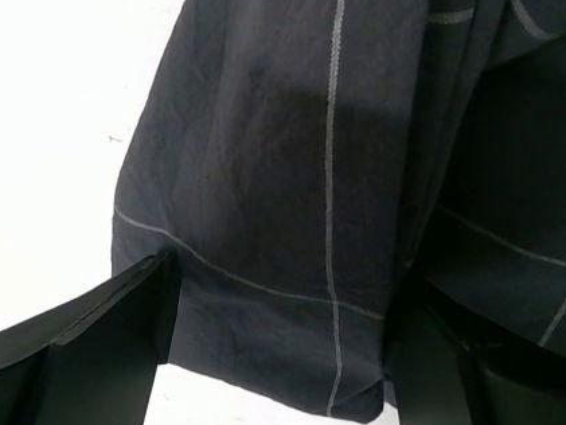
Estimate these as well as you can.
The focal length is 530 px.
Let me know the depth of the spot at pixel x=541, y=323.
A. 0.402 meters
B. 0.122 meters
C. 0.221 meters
B
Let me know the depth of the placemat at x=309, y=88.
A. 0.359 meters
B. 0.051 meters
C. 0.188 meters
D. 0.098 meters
D
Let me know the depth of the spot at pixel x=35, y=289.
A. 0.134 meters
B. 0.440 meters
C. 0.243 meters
C
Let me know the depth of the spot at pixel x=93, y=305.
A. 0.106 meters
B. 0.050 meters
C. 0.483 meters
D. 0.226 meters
A
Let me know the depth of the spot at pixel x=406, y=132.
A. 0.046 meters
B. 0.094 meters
B
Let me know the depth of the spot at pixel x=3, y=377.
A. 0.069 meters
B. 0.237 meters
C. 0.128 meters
A
